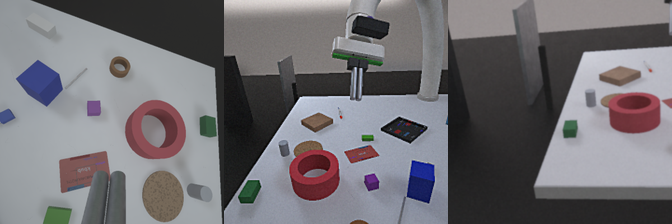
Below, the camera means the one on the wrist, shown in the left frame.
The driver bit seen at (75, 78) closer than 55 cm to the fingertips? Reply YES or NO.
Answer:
YES
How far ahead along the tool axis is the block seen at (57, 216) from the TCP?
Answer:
6.5 cm
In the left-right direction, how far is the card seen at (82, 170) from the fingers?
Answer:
left by 6.4 cm
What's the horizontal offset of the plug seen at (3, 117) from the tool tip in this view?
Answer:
left by 19.6 cm
